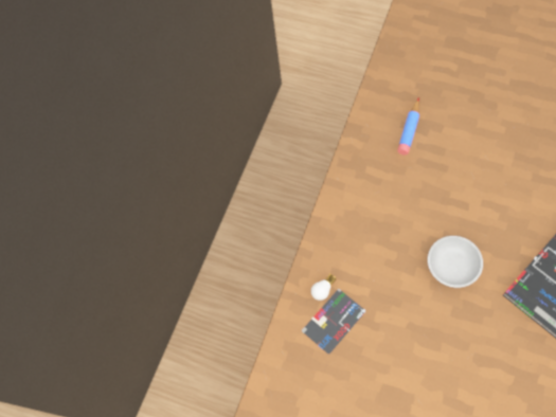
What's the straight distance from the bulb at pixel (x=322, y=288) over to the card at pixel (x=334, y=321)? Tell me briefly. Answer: About 5.2 cm, straight-line.
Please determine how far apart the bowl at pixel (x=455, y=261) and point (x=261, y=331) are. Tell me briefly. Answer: Best guess: 80.1 cm.
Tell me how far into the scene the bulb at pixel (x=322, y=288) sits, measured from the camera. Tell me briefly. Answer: About 89.7 cm from the camera.
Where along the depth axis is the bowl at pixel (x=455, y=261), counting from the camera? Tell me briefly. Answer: Roughly 91.9 cm.
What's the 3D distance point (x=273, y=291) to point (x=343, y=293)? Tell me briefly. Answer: approx 75.4 cm
